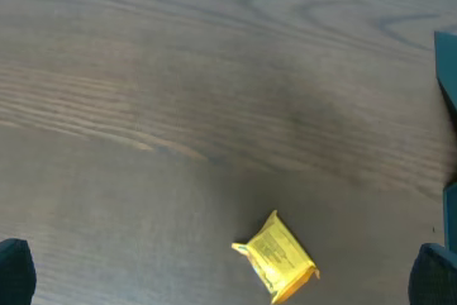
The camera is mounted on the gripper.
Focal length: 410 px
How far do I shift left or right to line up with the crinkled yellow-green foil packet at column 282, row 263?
0.061 metres right
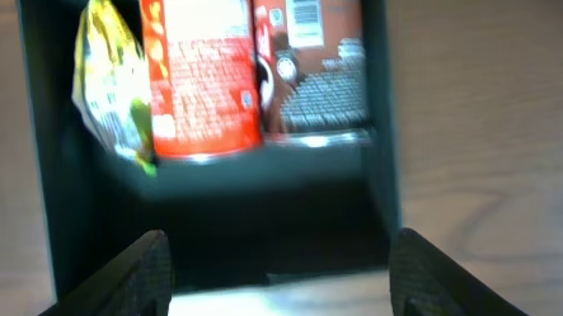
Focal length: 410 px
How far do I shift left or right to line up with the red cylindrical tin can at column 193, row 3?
0.046 metres left
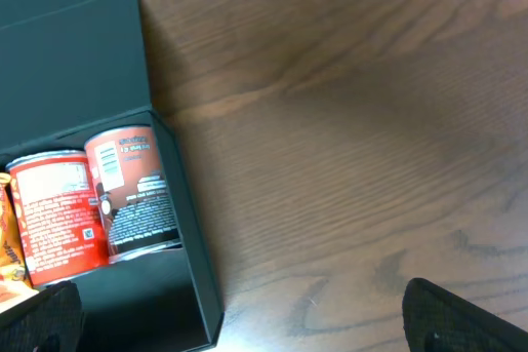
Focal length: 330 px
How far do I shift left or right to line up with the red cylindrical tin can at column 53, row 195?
0.145 metres left
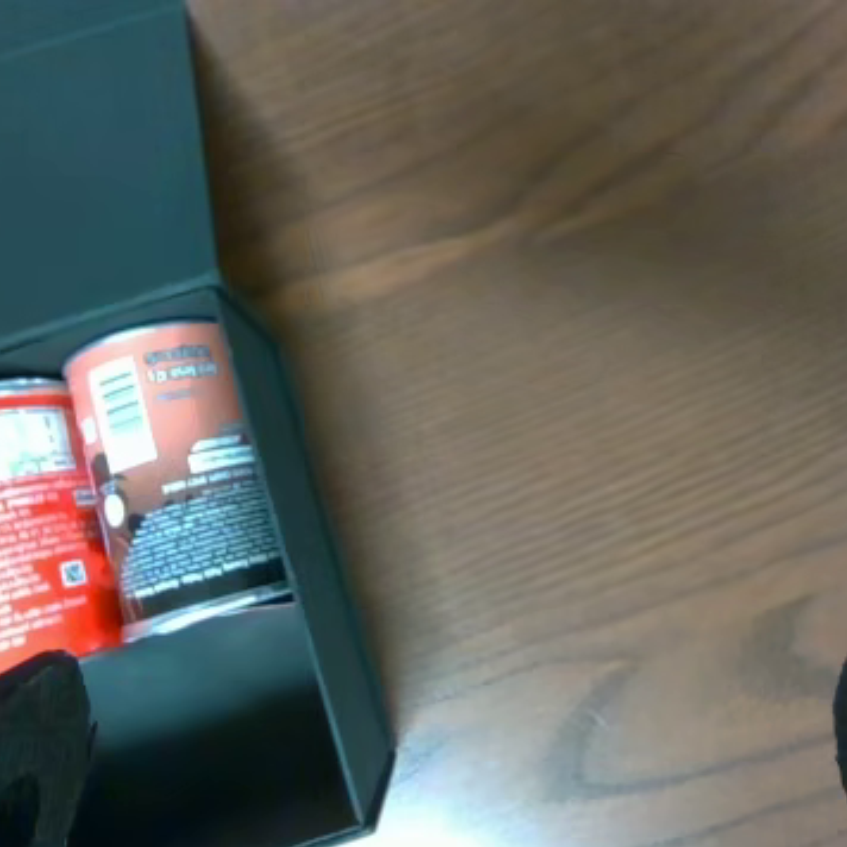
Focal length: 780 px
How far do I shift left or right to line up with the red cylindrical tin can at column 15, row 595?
0.144 metres left
